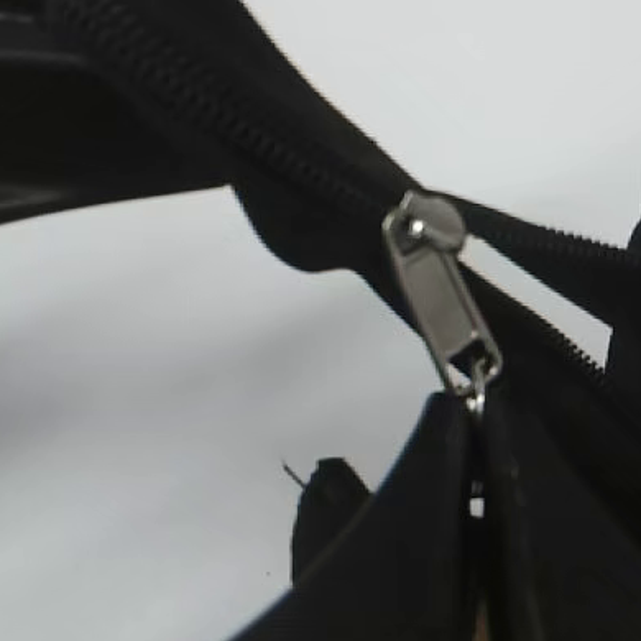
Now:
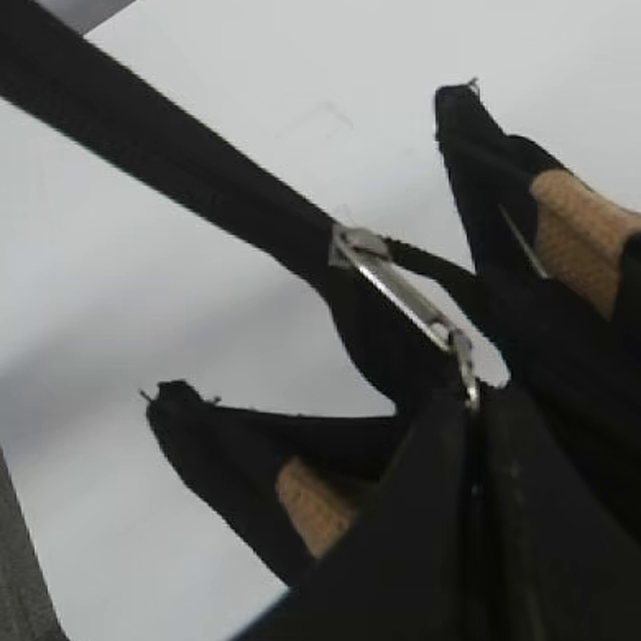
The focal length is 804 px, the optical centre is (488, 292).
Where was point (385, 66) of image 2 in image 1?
[433, 105]
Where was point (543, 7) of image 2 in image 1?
[606, 77]
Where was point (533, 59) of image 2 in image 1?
[593, 128]
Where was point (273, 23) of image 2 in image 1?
[312, 37]
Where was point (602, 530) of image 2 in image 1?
on the gripper
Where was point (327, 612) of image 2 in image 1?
on the gripper
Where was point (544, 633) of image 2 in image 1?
on the gripper
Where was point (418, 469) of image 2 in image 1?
on the gripper
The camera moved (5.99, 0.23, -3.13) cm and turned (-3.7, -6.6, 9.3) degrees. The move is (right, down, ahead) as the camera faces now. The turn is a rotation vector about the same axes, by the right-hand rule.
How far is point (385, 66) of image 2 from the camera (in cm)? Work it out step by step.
Same point in image 1: (433, 105)
Lens distortion: small
With the camera's turn undone = (433, 105) rotated by (3.7, 6.6, -9.3) degrees = (491, 54)
Parallax in x = 491 - 385 = 106 px
Pixels from centre = 491 - 488 = 3 px
Depth = (focal length * move right - pixels from centre * move ahead) / parallax = (804 * 5.99 - 3 * (-3.13)) / 106 = (4815.96 - (-9.39)) / 106 = 4825.35 / 106 = 45.5 cm
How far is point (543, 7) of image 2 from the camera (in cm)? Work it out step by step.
Same point in image 1: (606, 77)
Lens distortion: small
With the camera's turn undone = (606, 77) rotated by (3.7, 6.6, -9.3) degrees = (663, -10)
Parallax in x = 663 - 543 = 120 px
Pixels from centre = 663 - 488 = 175 px
Depth = (focal length * move right - pixels from centre * move ahead) / parallax = (804 * 5.99 - 175 * (-3.13)) / 120 = (4815.96 - (-547.75)) / 120 = 5363.71 / 120 = 44.7 cm
